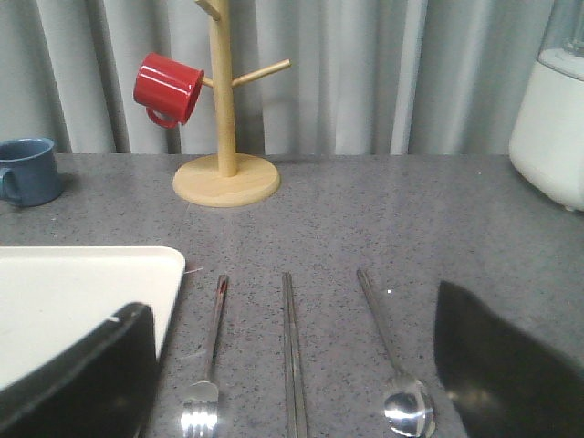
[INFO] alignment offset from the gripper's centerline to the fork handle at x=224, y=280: Left 70 millimeters, down 154 millimeters
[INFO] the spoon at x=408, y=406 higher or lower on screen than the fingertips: Lower
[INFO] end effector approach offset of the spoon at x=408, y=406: 163 millimeters
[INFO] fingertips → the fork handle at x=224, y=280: 341 millimeters
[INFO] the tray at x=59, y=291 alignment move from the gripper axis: Left 224 millimeters, down 154 millimeters
